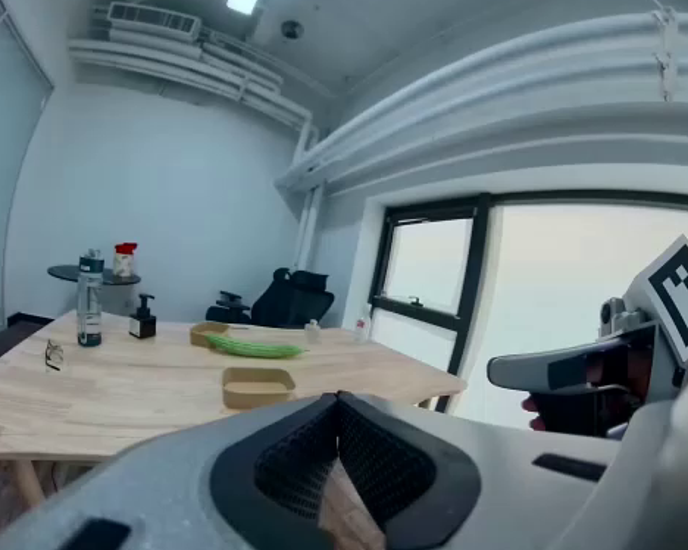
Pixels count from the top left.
How far is the spot at (296, 391) from where the picture was taken? (Unit: metres) Round it. -> 0.5 m
Camera-to-container at (259, 386) range? (Unit: metres) Round it. -> 0.5 m
What's the distance to the spot at (391, 237) from the camera position? (Unit: metres) Round it. -> 1.9 m
What distance separates the spot at (258, 97) from the camera? (Unit: metres) Round it. -> 1.8 m
Which is closer: the spot at (434, 316), the spot at (199, 352)? -> the spot at (199, 352)
Give me the range from the camera to the spot at (513, 346). (Unit: metres) Round it. -> 1.1 m
In this picture, how far from the camera is the spot at (400, 196)? (Unit: metres) Round it. -> 1.6 m
